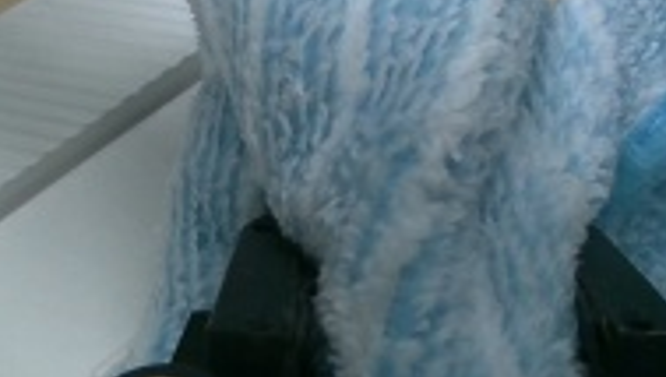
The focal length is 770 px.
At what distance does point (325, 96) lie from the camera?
0.257 feet

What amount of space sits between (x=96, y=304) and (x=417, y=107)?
0.299ft

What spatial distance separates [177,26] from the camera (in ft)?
0.591

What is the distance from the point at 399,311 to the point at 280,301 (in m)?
0.012

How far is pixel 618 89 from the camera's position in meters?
0.081

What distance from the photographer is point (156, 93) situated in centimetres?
17.0

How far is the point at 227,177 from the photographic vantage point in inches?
3.89

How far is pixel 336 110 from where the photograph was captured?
78 mm

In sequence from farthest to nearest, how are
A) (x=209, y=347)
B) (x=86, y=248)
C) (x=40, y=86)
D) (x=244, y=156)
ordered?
(x=40, y=86)
(x=86, y=248)
(x=244, y=156)
(x=209, y=347)

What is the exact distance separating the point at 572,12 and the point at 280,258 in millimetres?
41

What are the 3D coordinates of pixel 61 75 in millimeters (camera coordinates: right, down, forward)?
(-62, -26, 176)

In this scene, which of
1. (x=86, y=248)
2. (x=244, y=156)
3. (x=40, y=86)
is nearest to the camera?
(x=244, y=156)

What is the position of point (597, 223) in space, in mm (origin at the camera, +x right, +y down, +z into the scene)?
(32, 4, 92)

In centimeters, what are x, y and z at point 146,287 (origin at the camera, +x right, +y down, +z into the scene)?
(-3.5, 1.9, 14.4)

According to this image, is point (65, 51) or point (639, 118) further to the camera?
point (65, 51)

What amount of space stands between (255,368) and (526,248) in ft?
0.094

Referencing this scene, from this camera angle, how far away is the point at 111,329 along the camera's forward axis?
0.458 ft

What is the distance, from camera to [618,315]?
0.070 metres

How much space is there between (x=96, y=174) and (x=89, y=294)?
0.028 metres

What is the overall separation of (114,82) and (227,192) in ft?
0.279

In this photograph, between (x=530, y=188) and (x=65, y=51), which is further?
(x=65, y=51)

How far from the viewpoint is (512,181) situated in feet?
0.251

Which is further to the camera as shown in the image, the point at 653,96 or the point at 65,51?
the point at 65,51
